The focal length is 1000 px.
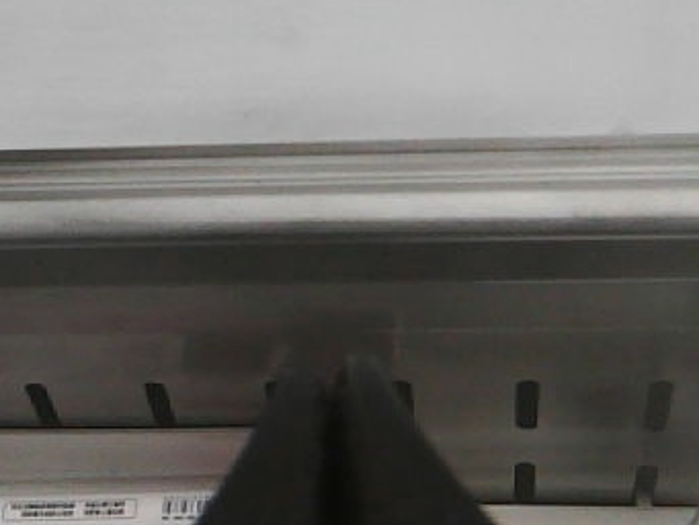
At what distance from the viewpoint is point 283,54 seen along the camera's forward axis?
0.222 m

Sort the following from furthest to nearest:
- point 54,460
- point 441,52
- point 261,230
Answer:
point 54,460 → point 261,230 → point 441,52

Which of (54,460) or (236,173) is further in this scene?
(54,460)

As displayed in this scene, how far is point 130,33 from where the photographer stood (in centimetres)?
22.5

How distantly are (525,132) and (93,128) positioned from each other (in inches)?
3.86

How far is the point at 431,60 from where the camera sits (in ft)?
0.721

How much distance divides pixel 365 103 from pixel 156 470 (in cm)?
17.5

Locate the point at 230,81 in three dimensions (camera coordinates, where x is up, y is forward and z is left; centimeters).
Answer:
(4.1, 22.4, 2.7)

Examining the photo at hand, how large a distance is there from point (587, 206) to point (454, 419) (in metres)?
0.143

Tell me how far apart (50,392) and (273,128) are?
166 mm

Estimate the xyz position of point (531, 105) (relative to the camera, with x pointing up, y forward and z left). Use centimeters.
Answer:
(3.5, 22.2, -4.1)

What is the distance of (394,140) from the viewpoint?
0.223 metres

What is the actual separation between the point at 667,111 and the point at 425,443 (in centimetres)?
14.9

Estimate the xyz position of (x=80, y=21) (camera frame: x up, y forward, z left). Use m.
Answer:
(0.055, 0.225, 0.062)

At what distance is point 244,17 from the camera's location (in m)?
0.222

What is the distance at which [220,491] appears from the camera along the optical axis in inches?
3.46

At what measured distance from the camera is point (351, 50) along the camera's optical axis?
0.221 meters

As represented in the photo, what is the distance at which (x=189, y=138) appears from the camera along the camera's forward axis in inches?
8.86

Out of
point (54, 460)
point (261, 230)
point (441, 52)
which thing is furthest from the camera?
point (54, 460)

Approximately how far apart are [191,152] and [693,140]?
113 millimetres

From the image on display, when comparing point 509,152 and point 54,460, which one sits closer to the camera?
point 509,152

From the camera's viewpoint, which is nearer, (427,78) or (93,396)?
(427,78)

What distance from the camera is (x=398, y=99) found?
0.223m
